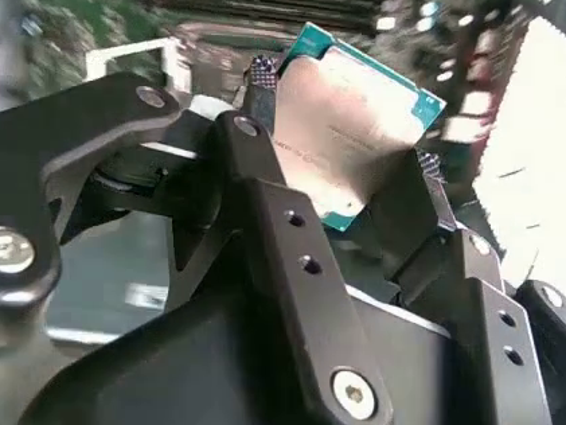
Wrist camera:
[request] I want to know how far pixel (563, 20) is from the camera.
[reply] 0.214m
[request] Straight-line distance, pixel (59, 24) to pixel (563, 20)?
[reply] 0.290m
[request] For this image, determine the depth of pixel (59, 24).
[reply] 0.334m
